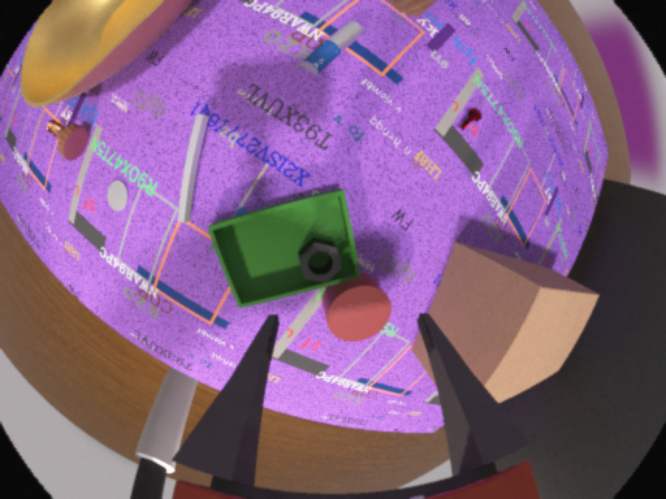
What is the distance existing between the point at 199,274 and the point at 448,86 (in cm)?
24.7

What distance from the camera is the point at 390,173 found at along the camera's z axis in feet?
0.515

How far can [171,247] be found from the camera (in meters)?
0.144

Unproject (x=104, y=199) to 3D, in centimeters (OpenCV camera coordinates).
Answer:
(-18.3, -4.0, 12.0)

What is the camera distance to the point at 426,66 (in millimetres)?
133

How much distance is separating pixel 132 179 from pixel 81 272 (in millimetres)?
119

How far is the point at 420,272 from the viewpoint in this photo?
18.8 centimetres

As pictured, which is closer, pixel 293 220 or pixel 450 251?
pixel 293 220

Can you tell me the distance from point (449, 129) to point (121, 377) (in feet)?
6.732

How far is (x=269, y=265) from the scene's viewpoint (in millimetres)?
159

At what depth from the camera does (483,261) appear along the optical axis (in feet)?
0.488

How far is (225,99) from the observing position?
0.397 ft

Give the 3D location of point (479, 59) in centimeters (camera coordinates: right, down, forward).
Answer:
(13.6, -17.8, 13.4)

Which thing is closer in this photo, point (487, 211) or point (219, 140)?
point (219, 140)

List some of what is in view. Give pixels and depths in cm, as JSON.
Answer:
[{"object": "cap", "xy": [357, 308], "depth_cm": 15.8}, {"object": "nut", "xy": [321, 270], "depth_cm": 16.0}, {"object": "box", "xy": [506, 319], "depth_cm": 11.8}, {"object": "battery", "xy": [332, 47], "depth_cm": 10.9}, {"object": "coin", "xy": [117, 195], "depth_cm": 12.1}, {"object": "bolt", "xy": [472, 116], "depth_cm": 14.4}]

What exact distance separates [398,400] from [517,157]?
315 mm

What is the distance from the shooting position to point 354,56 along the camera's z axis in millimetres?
125
